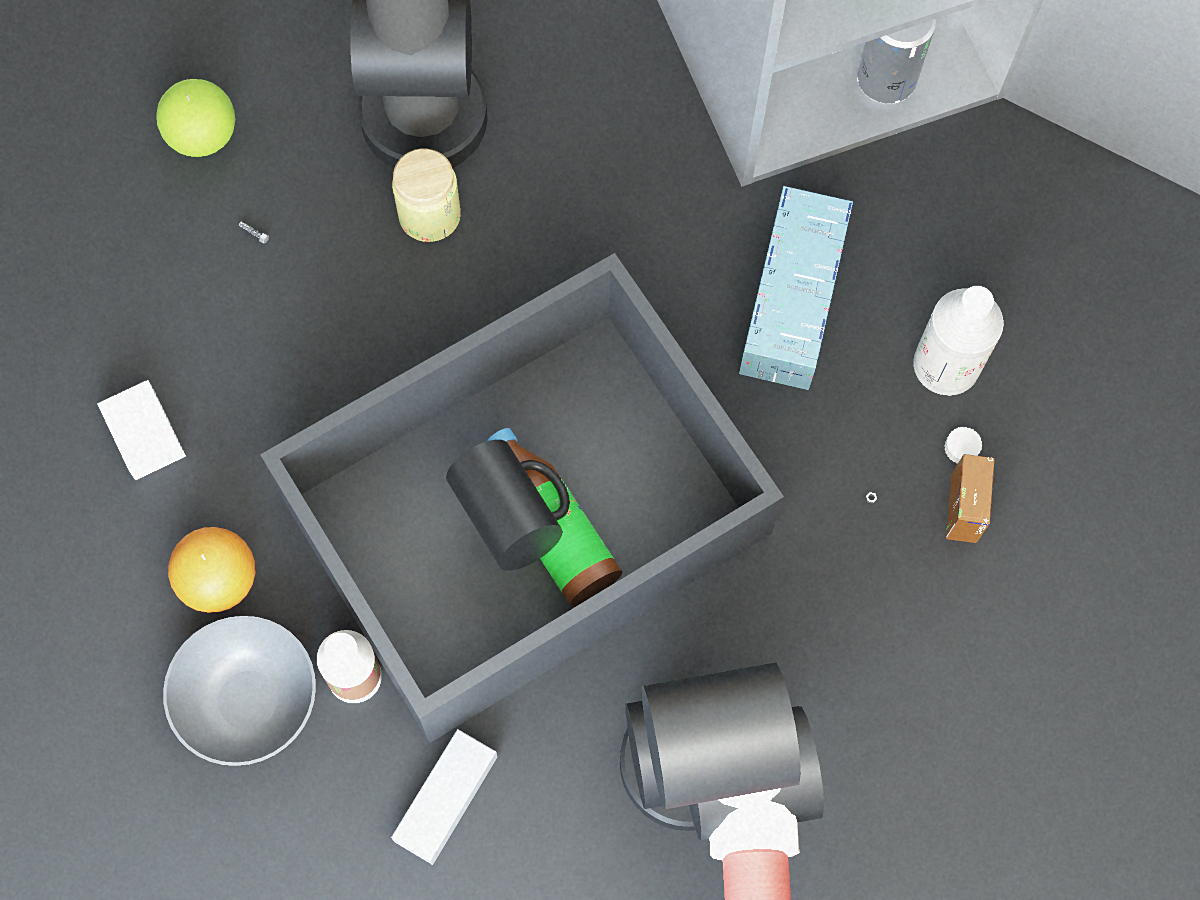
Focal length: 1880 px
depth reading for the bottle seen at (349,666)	1.74 meters
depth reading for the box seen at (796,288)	1.92 meters
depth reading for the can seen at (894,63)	1.97 meters
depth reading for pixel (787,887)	1.58 meters
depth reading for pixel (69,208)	2.01 meters
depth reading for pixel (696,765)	1.43 meters
